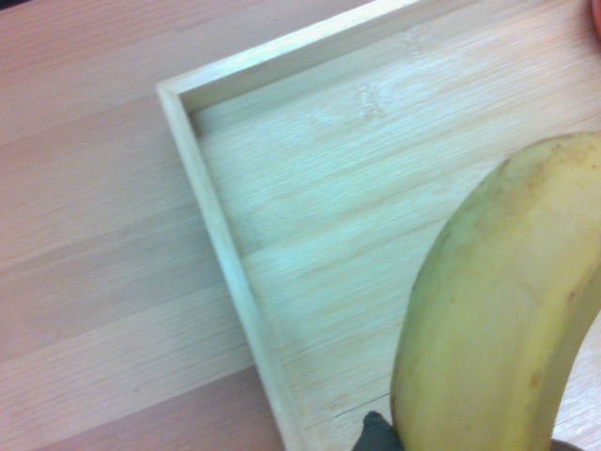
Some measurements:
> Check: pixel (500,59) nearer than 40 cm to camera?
Yes.
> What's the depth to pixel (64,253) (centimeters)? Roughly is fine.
27 cm.
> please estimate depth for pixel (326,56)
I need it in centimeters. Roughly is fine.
29 cm.
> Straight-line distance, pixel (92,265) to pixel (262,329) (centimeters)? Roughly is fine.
9 cm.
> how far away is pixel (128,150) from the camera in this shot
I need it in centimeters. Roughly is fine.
28 cm.
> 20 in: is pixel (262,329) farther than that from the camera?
No.
